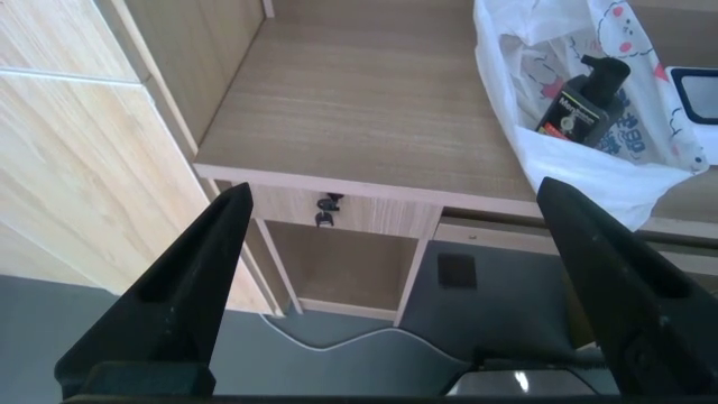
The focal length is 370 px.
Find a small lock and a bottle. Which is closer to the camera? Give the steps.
Small lock: pixel (322, 219), depth ~ 50.3 cm
Bottle: pixel (585, 112), depth ~ 38.7 cm
Comparison: 38.7 < 50.3
Closer to the camera: bottle
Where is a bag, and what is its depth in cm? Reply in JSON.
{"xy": [536, 34], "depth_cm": 53.9}
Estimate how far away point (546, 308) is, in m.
1.072
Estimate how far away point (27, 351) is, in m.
1.002
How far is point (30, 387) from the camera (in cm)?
95.4
